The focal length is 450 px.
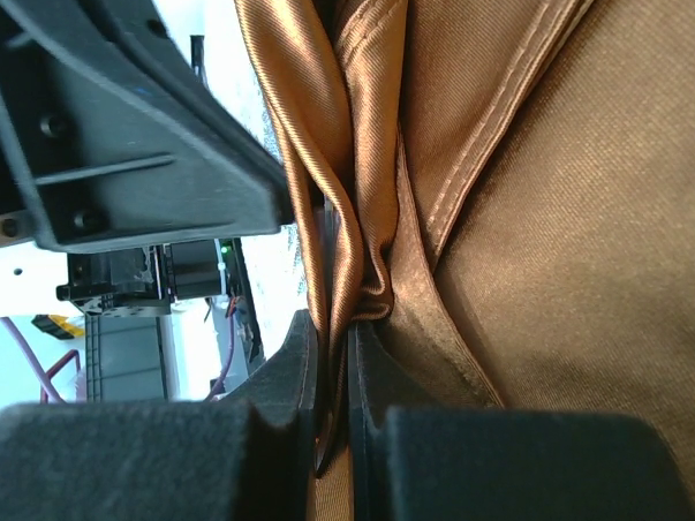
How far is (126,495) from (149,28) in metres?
0.157

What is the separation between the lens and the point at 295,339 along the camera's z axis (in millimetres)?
113

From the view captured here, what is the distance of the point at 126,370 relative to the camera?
2.186 m

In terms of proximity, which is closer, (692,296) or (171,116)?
(692,296)

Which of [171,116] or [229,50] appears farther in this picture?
[229,50]

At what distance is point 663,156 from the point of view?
62mm

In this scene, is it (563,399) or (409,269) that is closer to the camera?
(563,399)

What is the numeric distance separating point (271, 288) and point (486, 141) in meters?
0.243

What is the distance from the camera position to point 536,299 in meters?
0.086

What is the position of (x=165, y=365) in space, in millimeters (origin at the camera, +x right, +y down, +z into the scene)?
(-899, 520, 2212)

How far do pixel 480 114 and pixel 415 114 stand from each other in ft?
0.084

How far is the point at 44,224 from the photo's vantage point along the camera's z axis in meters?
0.142

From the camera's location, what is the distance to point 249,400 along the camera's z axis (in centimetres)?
7.7

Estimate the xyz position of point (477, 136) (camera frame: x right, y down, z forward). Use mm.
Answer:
(27, -26, 95)

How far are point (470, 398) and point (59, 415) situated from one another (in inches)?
3.59

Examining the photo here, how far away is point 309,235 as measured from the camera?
120 millimetres

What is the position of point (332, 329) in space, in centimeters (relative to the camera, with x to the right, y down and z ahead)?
(-0.4, 1.8, 12.0)

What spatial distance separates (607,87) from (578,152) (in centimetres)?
1.1

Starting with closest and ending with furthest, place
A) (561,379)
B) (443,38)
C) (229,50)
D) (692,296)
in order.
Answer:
(692,296)
(561,379)
(443,38)
(229,50)

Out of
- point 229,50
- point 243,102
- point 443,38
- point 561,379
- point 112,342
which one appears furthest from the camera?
point 112,342

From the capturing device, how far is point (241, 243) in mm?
442

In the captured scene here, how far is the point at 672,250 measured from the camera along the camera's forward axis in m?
0.062

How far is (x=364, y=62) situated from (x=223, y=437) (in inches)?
3.93
